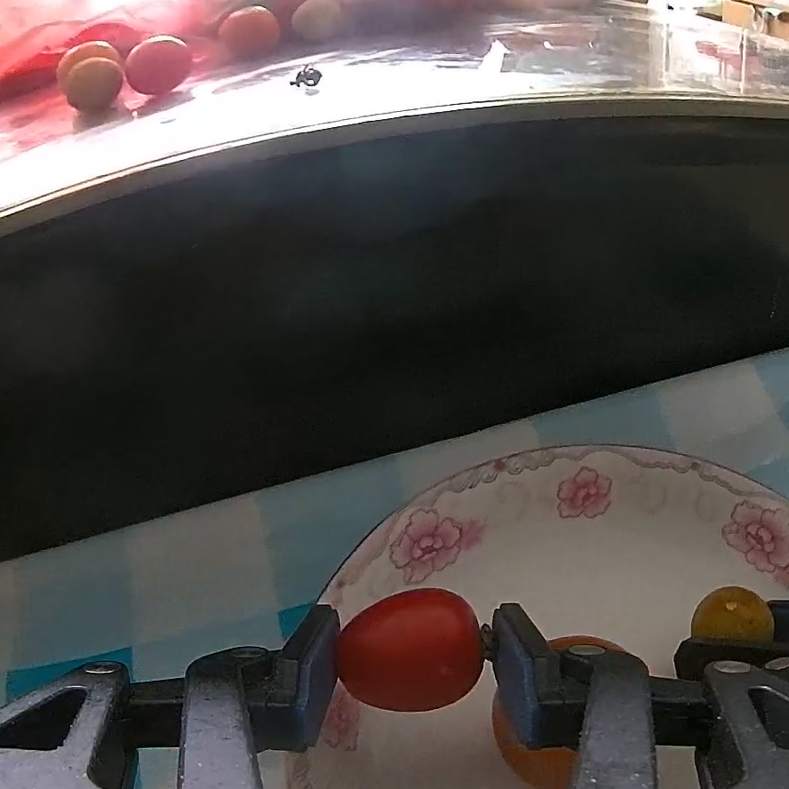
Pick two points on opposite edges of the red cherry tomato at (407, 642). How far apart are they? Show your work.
Physical size ~ 2.6 cm
Endpoints: (403, 592), (414, 711)
Size in pixels = sqrt((414 - 403)**2 + (711 - 592)**2) = 120 px
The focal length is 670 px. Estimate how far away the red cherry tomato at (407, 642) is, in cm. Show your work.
Depth = focal length * physical size / size in pixels = 670 * 2.6 / 120 = 14.5 cm
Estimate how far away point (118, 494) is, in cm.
23.1
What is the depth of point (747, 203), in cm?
21.3
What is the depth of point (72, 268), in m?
0.160
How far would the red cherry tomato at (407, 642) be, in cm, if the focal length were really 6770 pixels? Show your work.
Depth = focal length * physical size / size in pixels = 6770 * 2.6 / 120 = 146.7 cm
